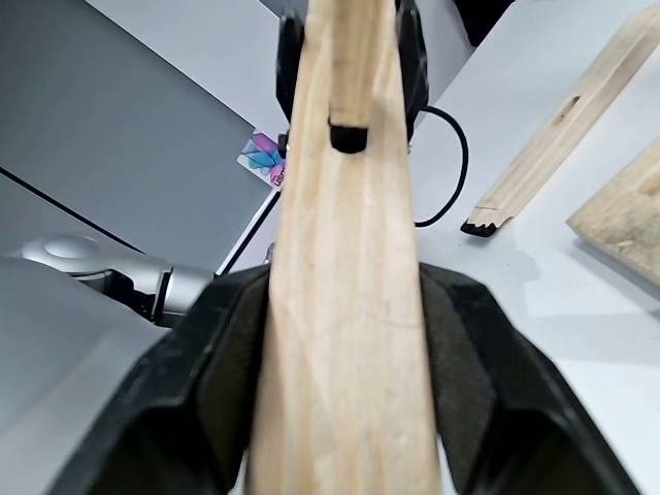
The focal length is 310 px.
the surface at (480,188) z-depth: 356 mm
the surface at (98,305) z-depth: 209 mm
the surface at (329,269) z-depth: 80 mm
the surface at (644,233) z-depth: 173 mm
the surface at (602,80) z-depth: 253 mm
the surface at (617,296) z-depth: 168 mm
